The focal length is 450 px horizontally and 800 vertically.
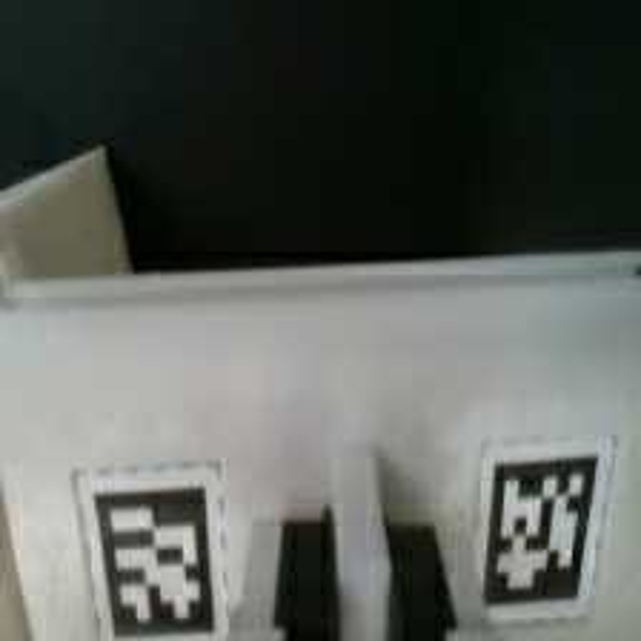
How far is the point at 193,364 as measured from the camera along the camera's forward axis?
10.1cm

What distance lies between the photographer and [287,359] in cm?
10.1

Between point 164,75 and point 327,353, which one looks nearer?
point 327,353

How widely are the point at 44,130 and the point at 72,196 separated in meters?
0.03

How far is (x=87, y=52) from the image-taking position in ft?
0.41

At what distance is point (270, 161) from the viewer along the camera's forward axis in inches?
5.27

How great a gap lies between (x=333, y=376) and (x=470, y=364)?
3.1 centimetres

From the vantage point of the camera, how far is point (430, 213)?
139 millimetres

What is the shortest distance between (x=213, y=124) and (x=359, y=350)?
61 mm

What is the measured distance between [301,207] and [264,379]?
44 mm

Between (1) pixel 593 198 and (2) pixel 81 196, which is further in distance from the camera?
(1) pixel 593 198

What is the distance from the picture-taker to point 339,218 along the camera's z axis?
0.452ft

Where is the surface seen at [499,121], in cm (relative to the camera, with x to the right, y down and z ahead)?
(5.2, -3.2, 13.5)

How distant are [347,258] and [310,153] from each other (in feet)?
0.07

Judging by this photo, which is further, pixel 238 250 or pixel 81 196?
pixel 238 250

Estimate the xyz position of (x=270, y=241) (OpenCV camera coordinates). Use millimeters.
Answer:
(-17, -13, 138)

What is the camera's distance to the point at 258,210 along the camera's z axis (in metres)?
0.14

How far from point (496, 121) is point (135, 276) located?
11.2cm

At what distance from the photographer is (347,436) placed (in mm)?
105

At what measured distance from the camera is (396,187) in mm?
137

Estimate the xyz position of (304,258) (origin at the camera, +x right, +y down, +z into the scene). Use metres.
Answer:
(-0.006, -0.010, 0.140)
